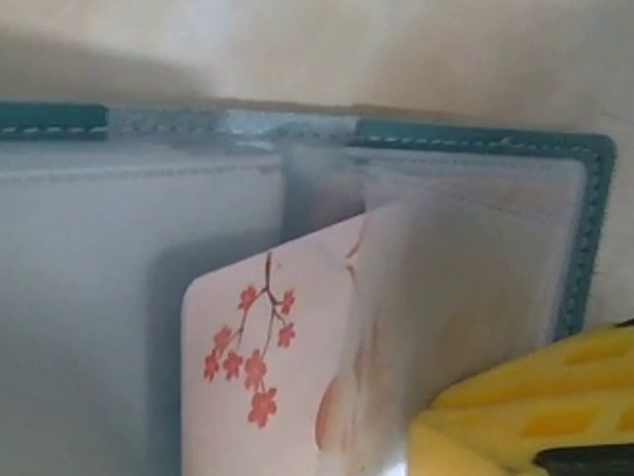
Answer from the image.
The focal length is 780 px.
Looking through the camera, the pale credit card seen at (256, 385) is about 10.9 centimetres away.
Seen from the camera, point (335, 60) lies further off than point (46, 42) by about 2.5 centimetres.
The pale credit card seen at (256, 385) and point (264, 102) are 4.1 centimetres apart.
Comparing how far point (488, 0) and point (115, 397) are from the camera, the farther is point (488, 0).
